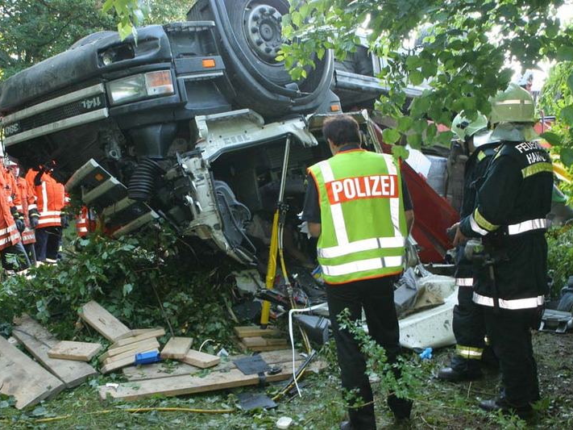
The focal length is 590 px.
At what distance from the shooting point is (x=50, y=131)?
439cm

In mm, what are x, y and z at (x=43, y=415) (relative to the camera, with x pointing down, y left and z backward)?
(1076, 1311, -3199)

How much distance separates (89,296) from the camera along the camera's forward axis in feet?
14.4

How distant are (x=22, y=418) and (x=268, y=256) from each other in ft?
8.45

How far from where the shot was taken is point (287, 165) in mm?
4813

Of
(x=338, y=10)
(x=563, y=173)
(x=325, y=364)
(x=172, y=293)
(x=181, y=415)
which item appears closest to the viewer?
(x=338, y=10)

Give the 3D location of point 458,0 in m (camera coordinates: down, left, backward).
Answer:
(-0.89, -0.71, -2.44)

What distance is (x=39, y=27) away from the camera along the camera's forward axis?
13511mm

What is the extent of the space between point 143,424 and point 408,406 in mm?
1360

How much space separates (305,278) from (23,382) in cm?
241

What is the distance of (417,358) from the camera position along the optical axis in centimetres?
379

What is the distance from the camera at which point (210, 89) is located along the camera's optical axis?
440 centimetres

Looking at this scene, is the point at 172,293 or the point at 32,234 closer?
the point at 172,293

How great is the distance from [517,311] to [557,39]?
1.35 m

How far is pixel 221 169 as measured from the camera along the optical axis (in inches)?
196

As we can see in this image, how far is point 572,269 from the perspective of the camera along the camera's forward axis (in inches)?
211

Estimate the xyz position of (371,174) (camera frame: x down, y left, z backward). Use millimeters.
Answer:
(-196, -416, -2873)

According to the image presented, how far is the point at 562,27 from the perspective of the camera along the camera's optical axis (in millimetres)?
2465

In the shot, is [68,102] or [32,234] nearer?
[68,102]

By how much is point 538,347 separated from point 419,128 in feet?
7.79

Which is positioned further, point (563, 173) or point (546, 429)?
point (563, 173)

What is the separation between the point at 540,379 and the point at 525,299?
93 centimetres

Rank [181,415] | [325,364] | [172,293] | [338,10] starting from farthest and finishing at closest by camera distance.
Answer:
[172,293], [325,364], [181,415], [338,10]
